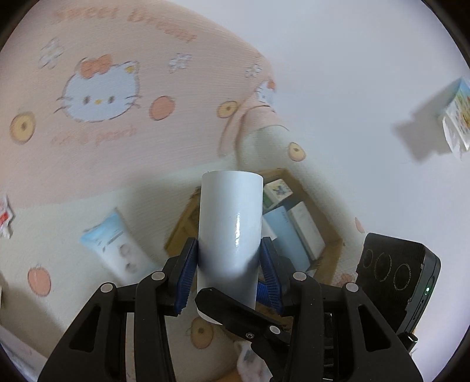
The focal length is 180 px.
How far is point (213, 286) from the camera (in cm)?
10.3
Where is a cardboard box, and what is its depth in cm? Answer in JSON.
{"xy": [186, 227], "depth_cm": 26.7}
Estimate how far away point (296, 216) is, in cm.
37.7
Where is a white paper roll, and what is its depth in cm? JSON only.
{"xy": [231, 214], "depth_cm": 10.4}
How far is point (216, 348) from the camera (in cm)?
25.3
